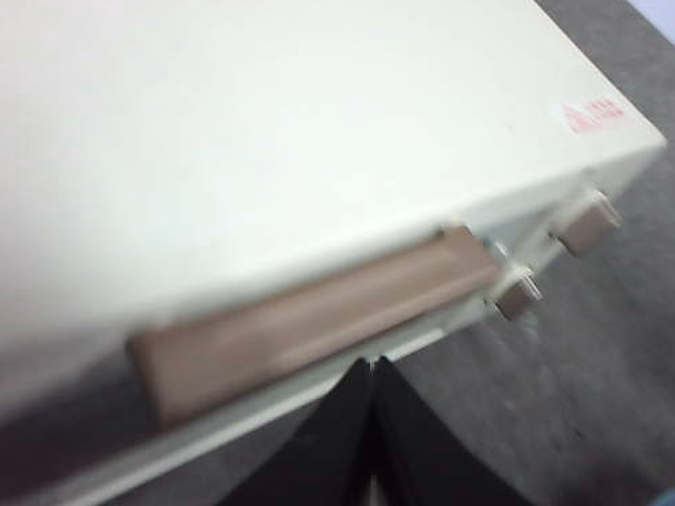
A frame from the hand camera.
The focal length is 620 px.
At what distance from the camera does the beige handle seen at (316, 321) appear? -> 198 mm
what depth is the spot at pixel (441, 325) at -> 403 mm
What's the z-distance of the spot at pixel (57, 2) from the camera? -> 228 mm
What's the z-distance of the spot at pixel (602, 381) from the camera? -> 479 mm
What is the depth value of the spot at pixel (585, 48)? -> 811 mm
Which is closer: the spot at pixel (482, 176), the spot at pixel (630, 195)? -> The spot at pixel (482, 176)
